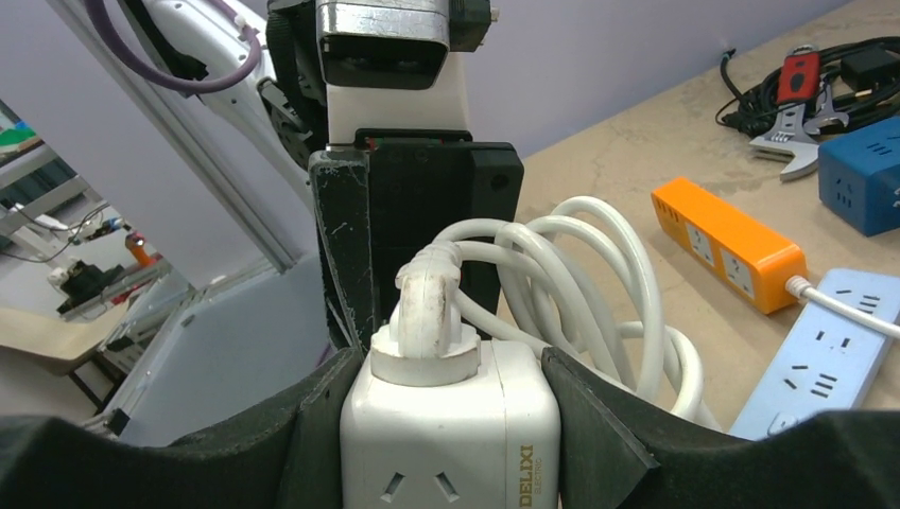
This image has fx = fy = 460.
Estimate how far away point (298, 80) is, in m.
0.245
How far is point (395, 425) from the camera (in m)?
0.111
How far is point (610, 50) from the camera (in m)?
0.679
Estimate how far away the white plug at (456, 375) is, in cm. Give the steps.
Actual size ≈ 4.3 cm
Endpoints: (359, 375), (542, 375)
Size in the image = 542 - 359 = 183 px
Distance = focal length · actual size / size in the image = 460 · 4.3 / 183 = 10.8 cm
